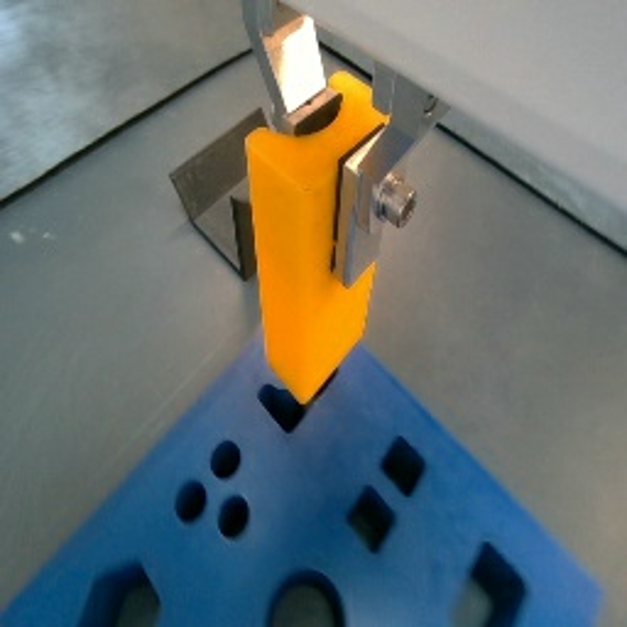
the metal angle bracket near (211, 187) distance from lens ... 15.3 inches
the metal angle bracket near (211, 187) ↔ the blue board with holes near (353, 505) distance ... 10.8 inches
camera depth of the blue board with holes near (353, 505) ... 8.9 inches
